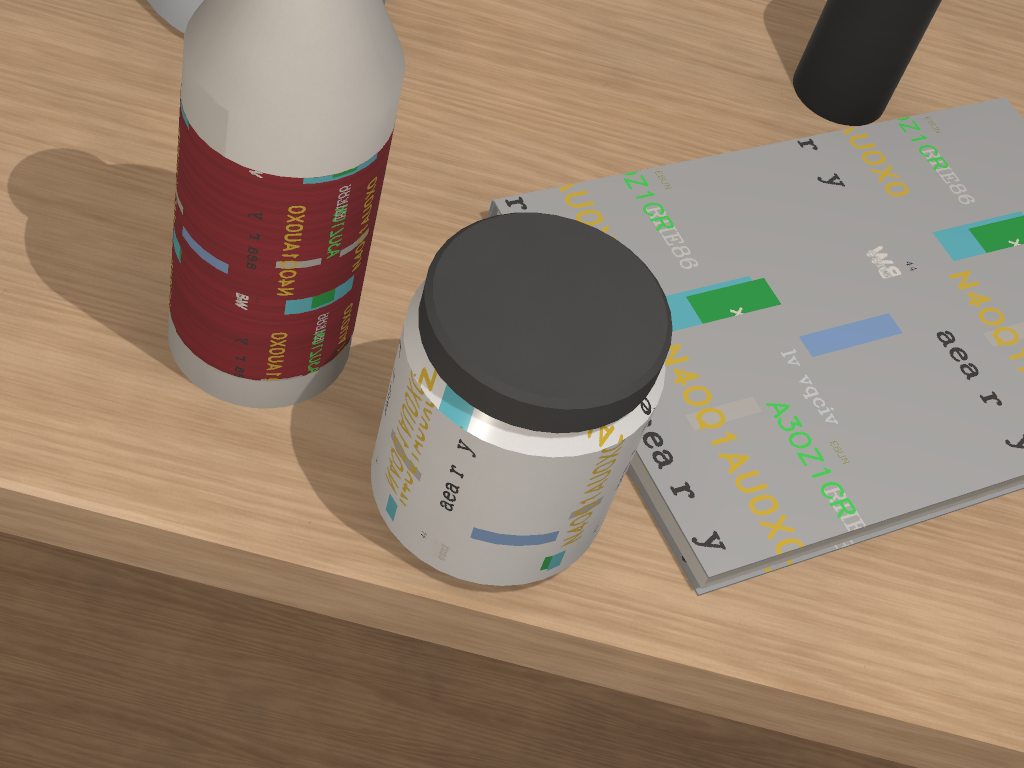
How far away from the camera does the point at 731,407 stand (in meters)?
0.545

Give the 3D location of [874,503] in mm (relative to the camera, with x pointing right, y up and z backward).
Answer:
(120, -40, -532)

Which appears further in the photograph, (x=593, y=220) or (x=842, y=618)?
(x=593, y=220)

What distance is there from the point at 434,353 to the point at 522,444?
0.034 metres

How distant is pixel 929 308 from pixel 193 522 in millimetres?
280

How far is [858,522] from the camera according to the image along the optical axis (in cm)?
52.6

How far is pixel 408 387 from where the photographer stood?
1.479 feet

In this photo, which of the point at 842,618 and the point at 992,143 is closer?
the point at 842,618

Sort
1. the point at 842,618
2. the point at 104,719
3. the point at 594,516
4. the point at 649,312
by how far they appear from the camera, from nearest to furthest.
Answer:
the point at 649,312, the point at 594,516, the point at 842,618, the point at 104,719

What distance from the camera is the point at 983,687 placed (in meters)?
0.512

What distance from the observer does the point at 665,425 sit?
534 mm

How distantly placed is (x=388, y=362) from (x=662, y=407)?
9.3cm

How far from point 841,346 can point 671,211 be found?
0.265 ft

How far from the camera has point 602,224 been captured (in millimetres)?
585

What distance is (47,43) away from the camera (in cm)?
60.0

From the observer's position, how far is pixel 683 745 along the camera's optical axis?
1179mm

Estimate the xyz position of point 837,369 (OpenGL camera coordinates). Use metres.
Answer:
(0.114, 0.005, -0.565)
